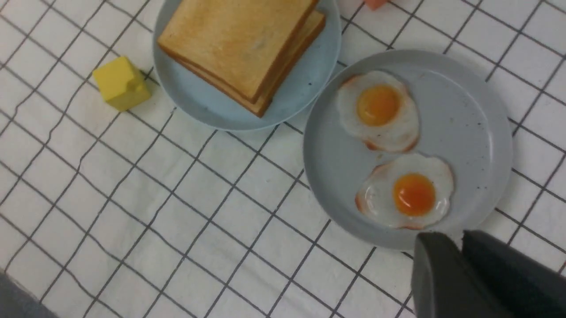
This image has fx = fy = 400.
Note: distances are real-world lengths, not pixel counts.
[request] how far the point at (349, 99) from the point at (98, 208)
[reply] 26.8 cm
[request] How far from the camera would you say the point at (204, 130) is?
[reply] 40.1 cm
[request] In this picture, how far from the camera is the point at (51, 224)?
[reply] 40.1 cm
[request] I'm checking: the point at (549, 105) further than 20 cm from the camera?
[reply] Yes
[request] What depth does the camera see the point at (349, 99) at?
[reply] 38.4 cm
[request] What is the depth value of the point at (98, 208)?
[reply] 39.9 cm
